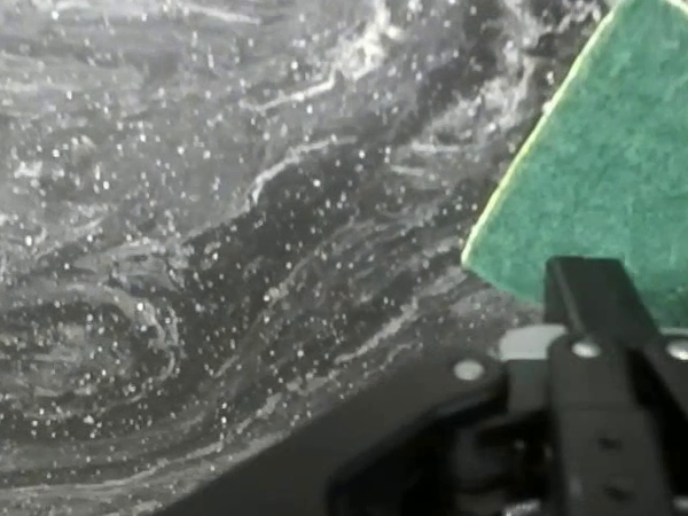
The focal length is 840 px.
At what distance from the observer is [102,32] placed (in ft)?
0.734

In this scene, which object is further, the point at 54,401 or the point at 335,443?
the point at 54,401

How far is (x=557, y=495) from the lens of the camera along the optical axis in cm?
9.0

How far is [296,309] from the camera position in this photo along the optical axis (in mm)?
245

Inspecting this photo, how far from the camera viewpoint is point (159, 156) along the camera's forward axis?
9.26 inches

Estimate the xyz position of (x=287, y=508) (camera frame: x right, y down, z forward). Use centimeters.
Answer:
(-0.6, 2.7, 9.5)

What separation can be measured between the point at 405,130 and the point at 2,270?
133mm

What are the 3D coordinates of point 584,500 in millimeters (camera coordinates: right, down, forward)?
(25, 25, 86)

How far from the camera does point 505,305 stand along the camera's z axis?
0.226 m

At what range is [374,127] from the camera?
0.215 m

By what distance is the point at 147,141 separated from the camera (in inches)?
9.23

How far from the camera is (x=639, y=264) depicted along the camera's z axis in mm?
171

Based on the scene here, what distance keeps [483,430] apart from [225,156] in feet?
0.435

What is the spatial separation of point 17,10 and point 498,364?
0.170m

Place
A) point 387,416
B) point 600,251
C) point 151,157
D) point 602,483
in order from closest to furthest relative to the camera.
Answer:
point 602,483
point 387,416
point 600,251
point 151,157

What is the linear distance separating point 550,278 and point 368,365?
0.097m

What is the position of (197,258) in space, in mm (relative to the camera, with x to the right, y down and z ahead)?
(-41, 0, 246)

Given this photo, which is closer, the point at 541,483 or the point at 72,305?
the point at 541,483

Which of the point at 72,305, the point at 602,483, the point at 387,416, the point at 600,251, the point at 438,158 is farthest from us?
the point at 72,305

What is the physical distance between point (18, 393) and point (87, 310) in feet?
0.144

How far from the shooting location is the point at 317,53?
0.210 meters

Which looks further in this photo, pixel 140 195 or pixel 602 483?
pixel 140 195

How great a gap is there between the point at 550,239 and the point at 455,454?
69 mm
